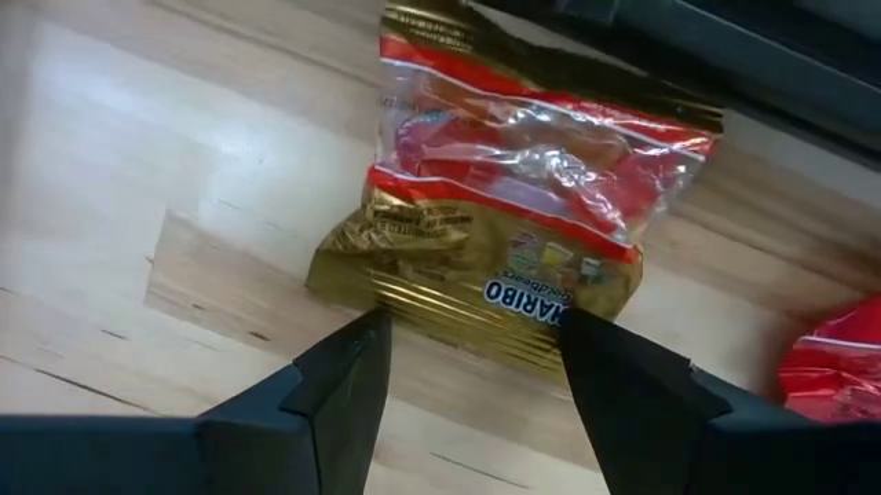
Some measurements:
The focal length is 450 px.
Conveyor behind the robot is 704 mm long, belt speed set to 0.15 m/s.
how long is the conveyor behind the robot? The conveyor is 704 mm long.
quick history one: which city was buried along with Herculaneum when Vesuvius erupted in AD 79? Pompeii
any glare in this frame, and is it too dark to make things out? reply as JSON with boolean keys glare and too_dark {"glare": true, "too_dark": false}
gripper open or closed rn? Open
The candy bag at (516, 193): how do the jaws need to move on all three axes to get there? Report lengths in m. 0.00 meters to the right, 0.04 meters up, 0.01 meters back
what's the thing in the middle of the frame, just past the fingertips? A small bag of Haribo Goldbears
